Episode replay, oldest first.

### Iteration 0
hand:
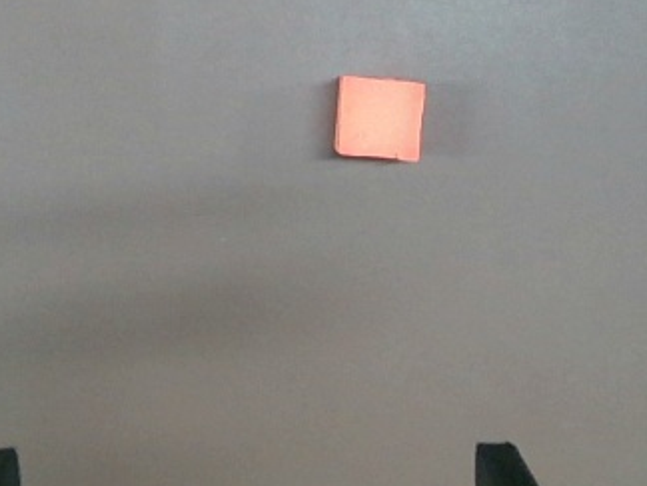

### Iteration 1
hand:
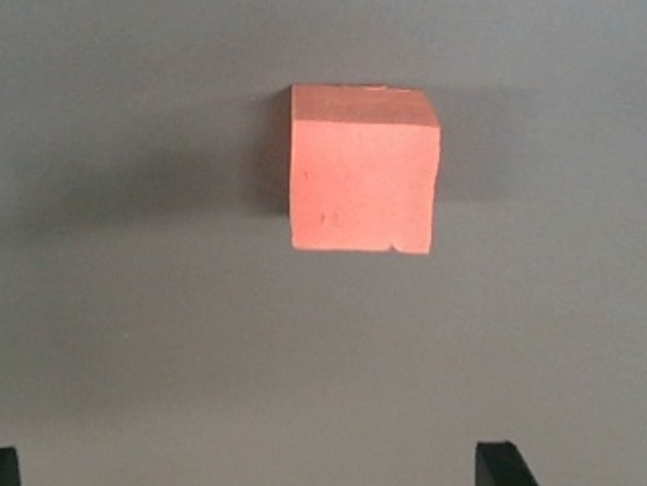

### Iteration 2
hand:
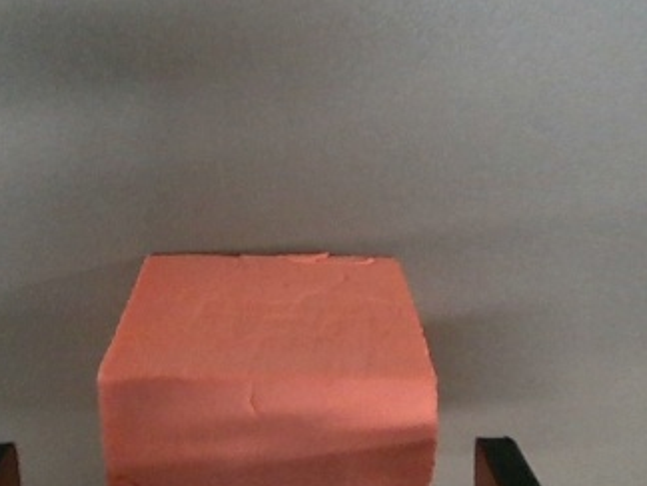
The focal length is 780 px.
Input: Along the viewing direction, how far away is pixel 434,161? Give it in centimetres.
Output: Approximately 18 centimetres.
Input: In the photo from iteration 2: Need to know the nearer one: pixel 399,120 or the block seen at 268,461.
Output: The block seen at 268,461, it seems.
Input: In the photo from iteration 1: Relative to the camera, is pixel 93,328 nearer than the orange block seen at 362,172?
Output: no
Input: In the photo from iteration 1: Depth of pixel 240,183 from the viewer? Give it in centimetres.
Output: Roughly 39 centimetres from the viewpoint.
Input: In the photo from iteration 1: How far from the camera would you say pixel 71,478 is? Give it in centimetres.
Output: Looks like 47 centimetres.
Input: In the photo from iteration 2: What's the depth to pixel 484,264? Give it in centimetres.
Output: Maybe 19 centimetres.
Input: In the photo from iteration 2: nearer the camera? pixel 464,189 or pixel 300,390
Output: Pixel 300,390, I think.
